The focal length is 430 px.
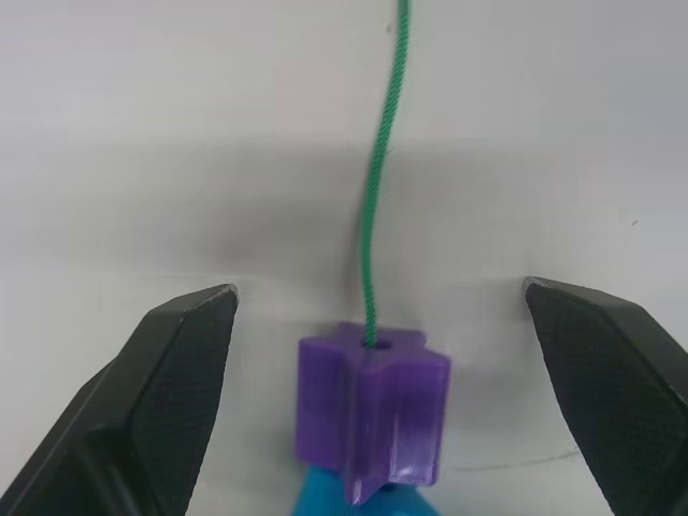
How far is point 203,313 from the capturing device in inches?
3.19

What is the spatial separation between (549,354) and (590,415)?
0.02m

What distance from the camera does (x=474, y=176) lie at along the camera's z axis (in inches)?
3.94

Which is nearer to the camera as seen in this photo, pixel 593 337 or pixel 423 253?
pixel 593 337

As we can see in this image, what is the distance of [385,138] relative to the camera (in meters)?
0.10

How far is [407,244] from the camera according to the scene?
0.340 feet

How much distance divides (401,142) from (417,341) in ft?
0.15

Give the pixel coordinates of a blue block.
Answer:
[320, 498]

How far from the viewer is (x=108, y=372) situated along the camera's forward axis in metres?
0.06

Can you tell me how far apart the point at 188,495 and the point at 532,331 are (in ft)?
0.27

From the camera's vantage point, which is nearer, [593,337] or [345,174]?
[593,337]

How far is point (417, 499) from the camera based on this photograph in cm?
9.8

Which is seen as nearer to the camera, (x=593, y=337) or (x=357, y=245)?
(x=593, y=337)

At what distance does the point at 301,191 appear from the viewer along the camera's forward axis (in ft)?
0.34

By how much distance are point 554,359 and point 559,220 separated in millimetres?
32

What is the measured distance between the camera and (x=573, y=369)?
0.269 feet

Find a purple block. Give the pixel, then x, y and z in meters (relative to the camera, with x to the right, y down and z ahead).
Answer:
[375, 409], at (0.006, 0.029, 0.082)

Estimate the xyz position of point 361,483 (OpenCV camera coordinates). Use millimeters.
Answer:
(4, 47, 88)

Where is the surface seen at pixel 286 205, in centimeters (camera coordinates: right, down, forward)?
(-1.4, -1.3, 10.6)
